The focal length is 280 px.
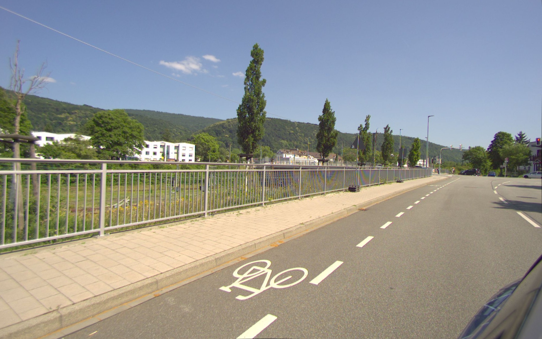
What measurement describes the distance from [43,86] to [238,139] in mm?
6362

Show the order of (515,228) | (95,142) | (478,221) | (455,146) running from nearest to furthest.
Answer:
1. (515,228)
2. (478,221)
3. (455,146)
4. (95,142)

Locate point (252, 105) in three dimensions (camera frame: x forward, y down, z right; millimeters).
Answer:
(10807, -2254, -569)

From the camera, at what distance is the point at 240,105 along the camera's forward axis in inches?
431

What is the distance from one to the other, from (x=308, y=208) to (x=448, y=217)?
412 centimetres

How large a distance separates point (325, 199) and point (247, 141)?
12.3 feet

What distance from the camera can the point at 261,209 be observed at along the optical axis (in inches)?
322

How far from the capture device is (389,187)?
58.7 feet

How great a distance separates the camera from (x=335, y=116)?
1680cm

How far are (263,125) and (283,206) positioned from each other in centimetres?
365

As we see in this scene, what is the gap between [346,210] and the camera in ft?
29.6

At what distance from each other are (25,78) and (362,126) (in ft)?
70.0

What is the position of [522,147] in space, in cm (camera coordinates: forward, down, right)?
(6129, -392, 5591)

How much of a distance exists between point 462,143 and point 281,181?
64.1 meters

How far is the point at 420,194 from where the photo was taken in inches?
602

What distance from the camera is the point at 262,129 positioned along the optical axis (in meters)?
11.2

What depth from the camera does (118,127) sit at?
7966cm

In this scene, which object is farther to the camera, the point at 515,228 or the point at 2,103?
the point at 2,103

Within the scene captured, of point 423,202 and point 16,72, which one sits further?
point 423,202

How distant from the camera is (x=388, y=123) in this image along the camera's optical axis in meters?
28.1

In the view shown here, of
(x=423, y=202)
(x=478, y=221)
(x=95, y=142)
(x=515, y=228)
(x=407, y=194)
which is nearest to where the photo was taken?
(x=515, y=228)

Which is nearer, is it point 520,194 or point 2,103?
point 520,194

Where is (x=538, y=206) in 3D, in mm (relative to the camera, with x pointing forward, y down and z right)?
(10881, 1519, 10523)
